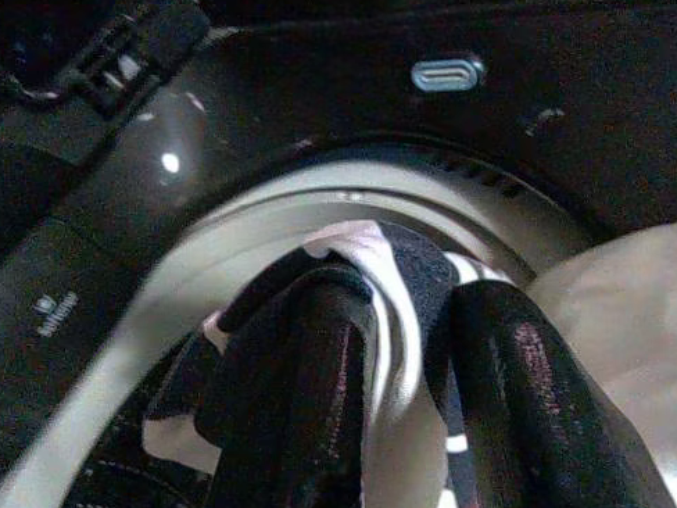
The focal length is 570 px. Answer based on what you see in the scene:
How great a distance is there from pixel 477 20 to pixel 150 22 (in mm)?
190

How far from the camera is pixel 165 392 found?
0.466 ft

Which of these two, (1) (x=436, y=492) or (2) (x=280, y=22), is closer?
(1) (x=436, y=492)

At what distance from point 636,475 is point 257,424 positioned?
4.2 centimetres

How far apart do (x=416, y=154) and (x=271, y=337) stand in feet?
0.975

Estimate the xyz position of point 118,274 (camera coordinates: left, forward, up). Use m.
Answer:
(0.158, 0.414, -0.015)

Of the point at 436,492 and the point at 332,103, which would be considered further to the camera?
the point at 332,103

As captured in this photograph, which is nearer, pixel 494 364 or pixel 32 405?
pixel 494 364

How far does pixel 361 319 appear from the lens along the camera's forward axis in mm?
82

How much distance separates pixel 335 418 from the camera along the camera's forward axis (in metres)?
0.064

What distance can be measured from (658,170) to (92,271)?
349 millimetres

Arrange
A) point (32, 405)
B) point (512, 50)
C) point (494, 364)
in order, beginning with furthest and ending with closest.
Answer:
1. point (32, 405)
2. point (512, 50)
3. point (494, 364)

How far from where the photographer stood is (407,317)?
89 mm

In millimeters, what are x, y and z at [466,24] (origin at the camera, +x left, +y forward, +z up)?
(-67, 289, 119)

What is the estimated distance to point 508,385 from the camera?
0.069 metres

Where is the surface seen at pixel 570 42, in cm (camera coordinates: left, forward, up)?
(-11.0, 26.0, 10.0)

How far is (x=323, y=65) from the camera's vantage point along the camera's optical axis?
0.352 metres

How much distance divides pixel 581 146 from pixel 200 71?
0.247 m

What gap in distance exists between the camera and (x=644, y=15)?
238 millimetres

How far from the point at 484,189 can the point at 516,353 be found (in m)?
0.300

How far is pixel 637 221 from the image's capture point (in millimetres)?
273

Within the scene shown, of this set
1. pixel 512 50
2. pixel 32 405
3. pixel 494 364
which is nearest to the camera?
pixel 494 364

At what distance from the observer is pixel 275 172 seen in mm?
416
